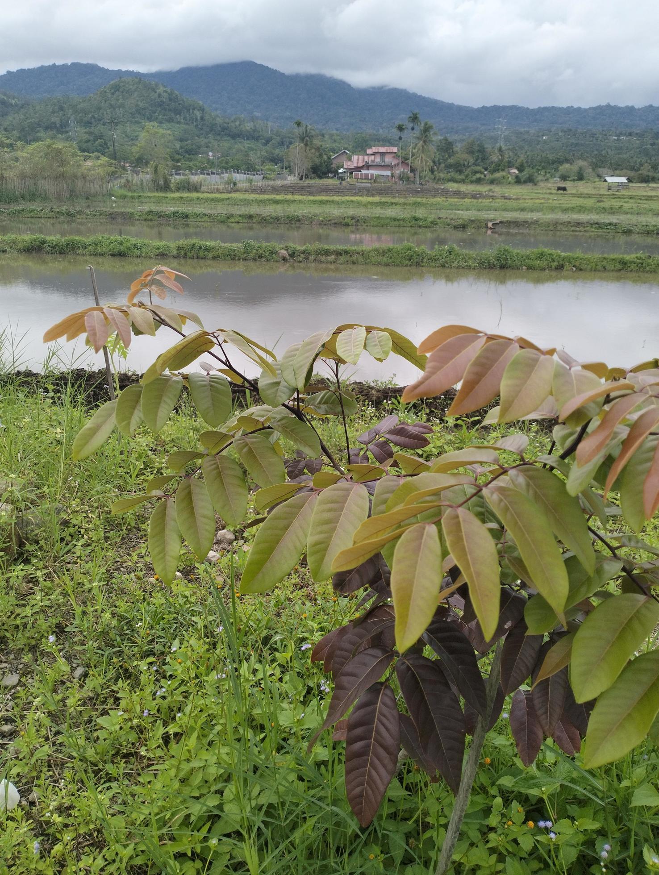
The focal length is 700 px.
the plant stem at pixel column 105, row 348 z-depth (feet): 14.6
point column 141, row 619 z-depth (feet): 10.2
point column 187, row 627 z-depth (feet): 10.2
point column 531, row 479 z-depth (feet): 5.4
